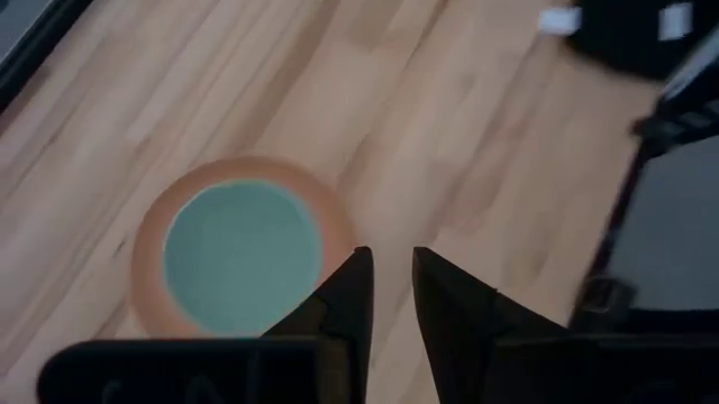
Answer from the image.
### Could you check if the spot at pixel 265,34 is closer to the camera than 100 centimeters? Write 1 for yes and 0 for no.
1

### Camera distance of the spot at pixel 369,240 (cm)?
44.8

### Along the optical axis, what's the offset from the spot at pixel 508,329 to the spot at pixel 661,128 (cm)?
44.7

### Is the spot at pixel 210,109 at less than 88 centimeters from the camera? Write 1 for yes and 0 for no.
1

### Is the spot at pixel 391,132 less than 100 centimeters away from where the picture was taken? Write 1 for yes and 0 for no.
1

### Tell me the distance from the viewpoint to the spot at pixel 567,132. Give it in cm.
50.0

